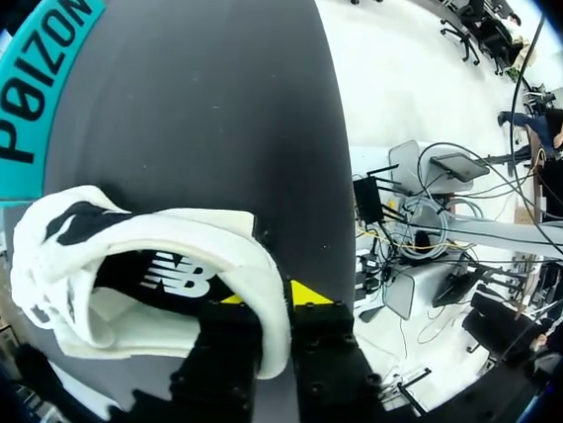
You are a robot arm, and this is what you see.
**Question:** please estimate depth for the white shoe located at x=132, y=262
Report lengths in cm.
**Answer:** 11.2

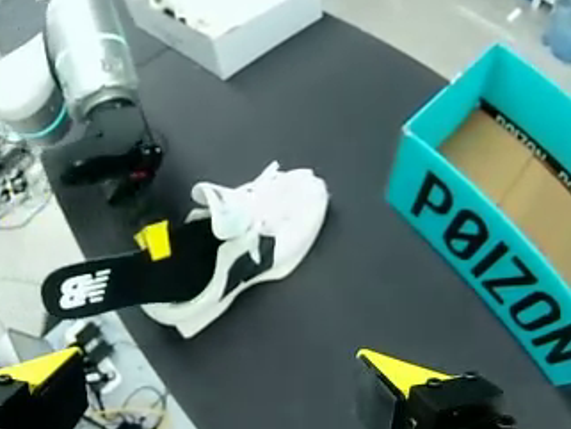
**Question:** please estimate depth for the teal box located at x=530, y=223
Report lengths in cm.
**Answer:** 51.1

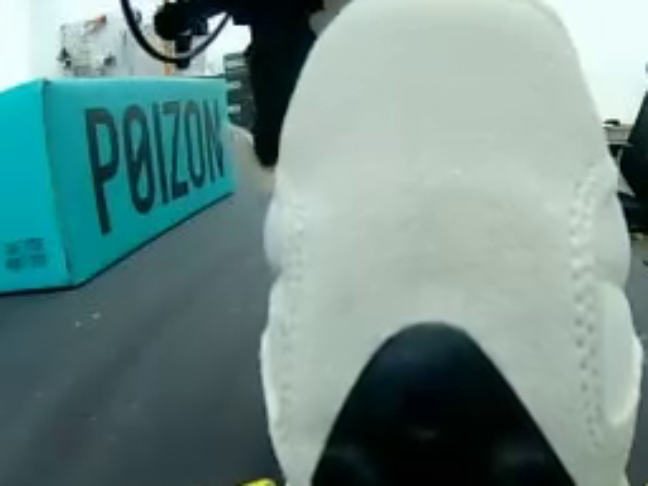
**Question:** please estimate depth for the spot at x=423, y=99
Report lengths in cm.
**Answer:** 7.4

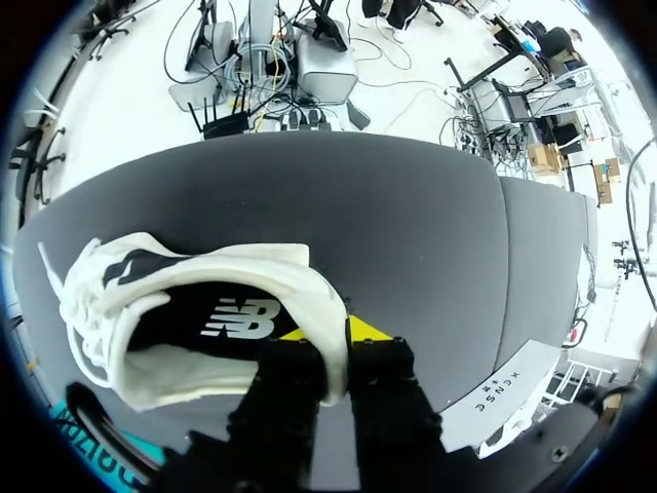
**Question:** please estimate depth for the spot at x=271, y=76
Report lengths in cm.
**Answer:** 72.7

